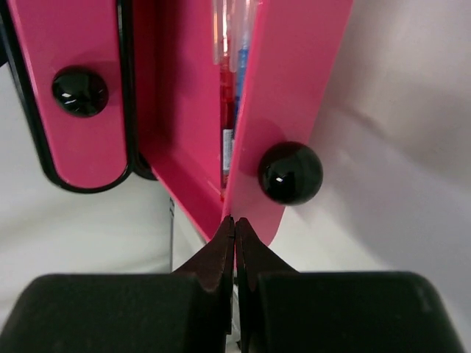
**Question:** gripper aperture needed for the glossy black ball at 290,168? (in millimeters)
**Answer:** Around 29 millimeters across.

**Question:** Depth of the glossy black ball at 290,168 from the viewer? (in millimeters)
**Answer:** It's roughly 127 millimeters from the lens.

